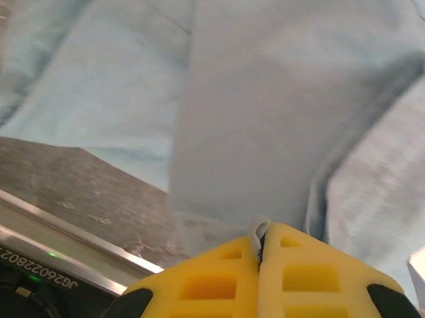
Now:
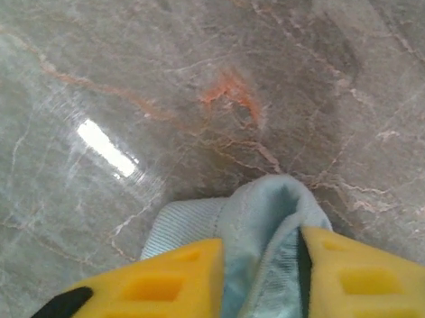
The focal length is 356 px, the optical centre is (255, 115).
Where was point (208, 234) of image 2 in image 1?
moved
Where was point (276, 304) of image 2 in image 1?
out of view
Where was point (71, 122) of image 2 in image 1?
out of view
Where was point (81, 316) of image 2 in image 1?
on the gripper
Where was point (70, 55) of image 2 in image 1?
out of view
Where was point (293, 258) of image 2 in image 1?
moved
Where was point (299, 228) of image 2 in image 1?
on the gripper
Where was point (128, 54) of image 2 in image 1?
out of view
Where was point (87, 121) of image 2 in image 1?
out of view
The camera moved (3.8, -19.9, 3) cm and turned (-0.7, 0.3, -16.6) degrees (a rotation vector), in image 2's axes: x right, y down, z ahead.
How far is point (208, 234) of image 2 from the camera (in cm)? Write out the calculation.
Same point in image 1: it moved, so can't triangulate
Estimated depth ≈ 9.4 cm
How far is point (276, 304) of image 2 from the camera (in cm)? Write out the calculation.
Same point in image 1: out of view, so can't triangulate
Estimated depth ≈ 9.6 cm
